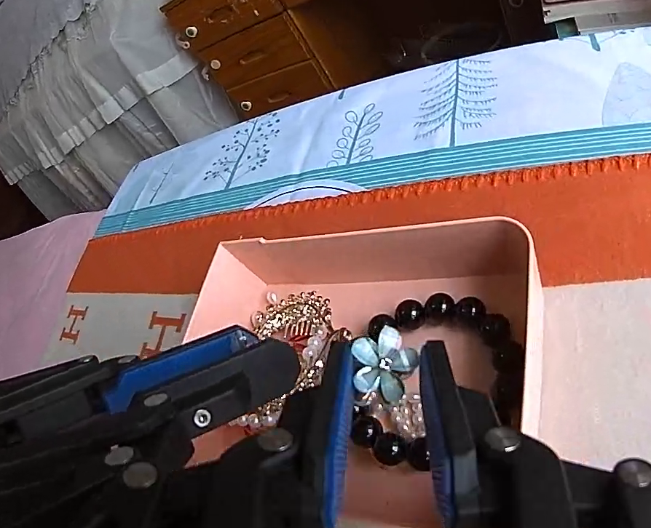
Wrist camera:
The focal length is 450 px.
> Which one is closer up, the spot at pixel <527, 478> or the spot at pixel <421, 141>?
The spot at pixel <527, 478>.
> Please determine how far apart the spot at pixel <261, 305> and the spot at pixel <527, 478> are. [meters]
Looks like 0.232 meters.
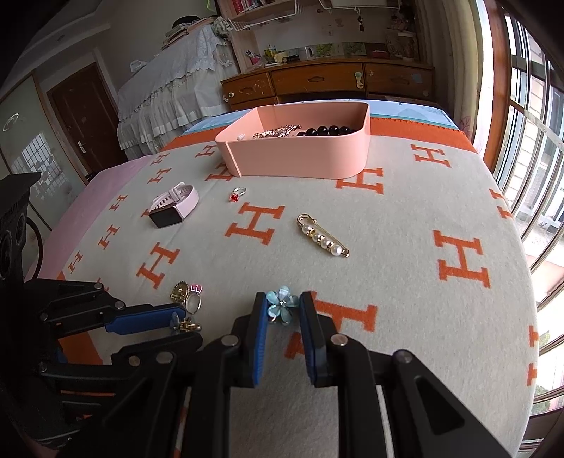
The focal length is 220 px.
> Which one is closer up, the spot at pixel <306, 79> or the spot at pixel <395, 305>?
The spot at pixel <395, 305>.
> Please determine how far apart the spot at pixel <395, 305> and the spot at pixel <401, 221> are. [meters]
Looks like 0.071 meters.
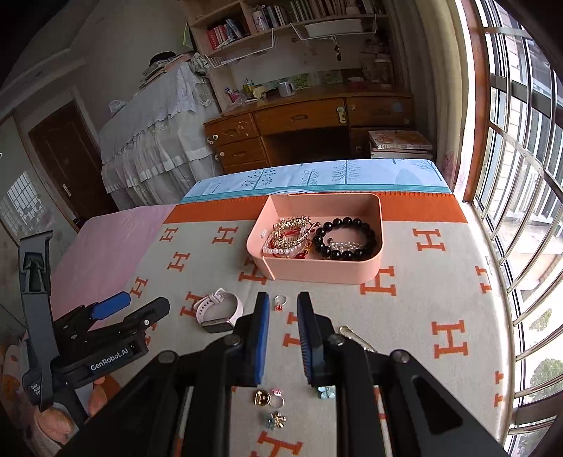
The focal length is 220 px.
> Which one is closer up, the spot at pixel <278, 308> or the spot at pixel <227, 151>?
The spot at pixel <278, 308>.
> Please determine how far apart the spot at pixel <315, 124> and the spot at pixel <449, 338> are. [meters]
Looks like 1.078 meters.
